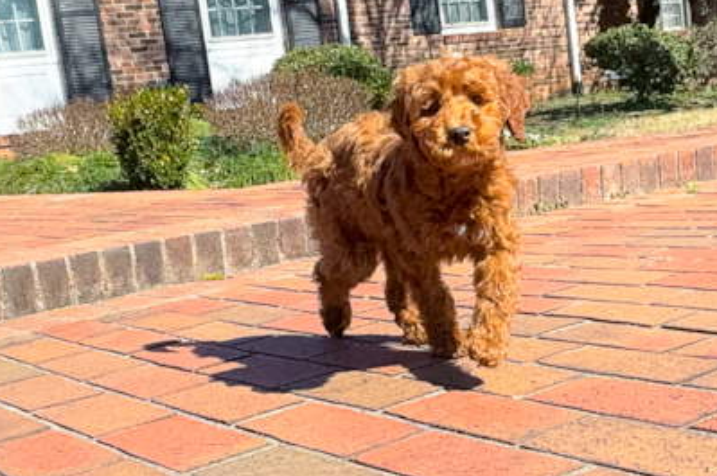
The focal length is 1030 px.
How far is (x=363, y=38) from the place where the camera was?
1564cm

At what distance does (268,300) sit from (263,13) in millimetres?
11238

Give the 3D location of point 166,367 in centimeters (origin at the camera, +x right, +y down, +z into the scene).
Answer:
(-55, 38, 308)

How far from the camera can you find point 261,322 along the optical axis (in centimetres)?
356

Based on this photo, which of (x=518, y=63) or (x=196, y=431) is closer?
(x=196, y=431)

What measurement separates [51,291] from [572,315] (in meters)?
2.15

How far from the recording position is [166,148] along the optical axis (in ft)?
26.7

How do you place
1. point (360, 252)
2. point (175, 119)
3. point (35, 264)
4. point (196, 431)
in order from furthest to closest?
point (175, 119) > point (35, 264) > point (360, 252) > point (196, 431)

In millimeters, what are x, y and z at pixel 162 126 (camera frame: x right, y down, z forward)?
(-1496, -867, 8100)

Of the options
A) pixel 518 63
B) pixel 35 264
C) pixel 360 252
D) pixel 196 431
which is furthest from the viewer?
pixel 518 63

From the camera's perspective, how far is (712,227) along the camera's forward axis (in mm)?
4197

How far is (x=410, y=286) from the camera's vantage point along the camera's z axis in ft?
9.12

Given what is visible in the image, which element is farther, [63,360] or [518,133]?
[63,360]

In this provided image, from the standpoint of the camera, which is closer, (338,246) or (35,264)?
(338,246)

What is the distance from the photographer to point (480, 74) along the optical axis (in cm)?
235

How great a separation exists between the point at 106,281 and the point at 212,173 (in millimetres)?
4816

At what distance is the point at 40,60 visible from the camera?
42.7 feet

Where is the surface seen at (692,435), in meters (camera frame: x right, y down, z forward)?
(0.66, 0.39, 1.99)

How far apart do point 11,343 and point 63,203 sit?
328 cm

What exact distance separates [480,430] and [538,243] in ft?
7.60

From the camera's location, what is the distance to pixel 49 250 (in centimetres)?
441

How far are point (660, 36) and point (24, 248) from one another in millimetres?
10628

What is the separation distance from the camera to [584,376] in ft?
8.13
